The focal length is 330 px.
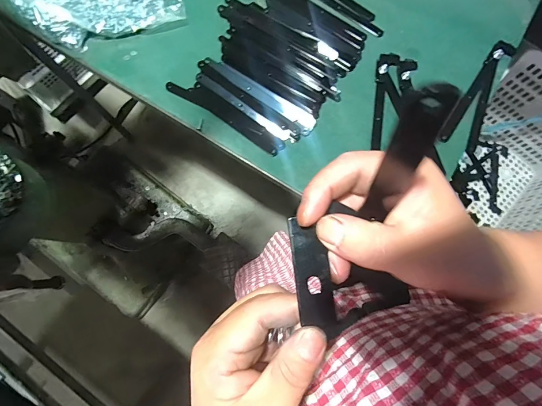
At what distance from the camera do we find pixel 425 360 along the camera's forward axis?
0.671ft

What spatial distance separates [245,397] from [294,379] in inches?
1.10

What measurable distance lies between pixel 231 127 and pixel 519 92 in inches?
36.42

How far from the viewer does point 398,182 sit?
0.58m

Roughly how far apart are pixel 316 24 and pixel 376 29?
11.7 cm

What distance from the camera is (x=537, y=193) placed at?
3.485 feet

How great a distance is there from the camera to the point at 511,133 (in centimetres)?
110.1

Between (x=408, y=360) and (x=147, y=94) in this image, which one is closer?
(x=408, y=360)

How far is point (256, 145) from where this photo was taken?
0.58 meters

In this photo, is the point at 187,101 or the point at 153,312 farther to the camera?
the point at 153,312

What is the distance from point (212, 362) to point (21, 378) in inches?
19.68

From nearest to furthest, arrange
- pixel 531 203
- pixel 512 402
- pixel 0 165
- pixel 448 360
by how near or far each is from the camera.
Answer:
pixel 512 402
pixel 448 360
pixel 0 165
pixel 531 203

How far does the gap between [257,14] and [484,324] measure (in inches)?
23.95

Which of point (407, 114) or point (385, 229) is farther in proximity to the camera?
point (407, 114)

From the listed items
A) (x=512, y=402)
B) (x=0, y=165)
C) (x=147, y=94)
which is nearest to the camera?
(x=512, y=402)

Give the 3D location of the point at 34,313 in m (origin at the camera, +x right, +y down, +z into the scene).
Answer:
(-0.786, 0.366, 1.086)

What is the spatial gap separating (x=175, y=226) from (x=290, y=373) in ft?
3.12

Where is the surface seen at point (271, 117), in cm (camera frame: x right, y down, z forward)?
(0.0, -15.4, 58.4)

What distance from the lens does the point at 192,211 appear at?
3.802 ft

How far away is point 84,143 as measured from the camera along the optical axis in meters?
1.27

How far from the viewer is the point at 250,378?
17.9cm

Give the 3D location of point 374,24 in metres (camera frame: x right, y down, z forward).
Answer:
(0.195, -0.339, 0.620)

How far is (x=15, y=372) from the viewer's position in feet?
1.59
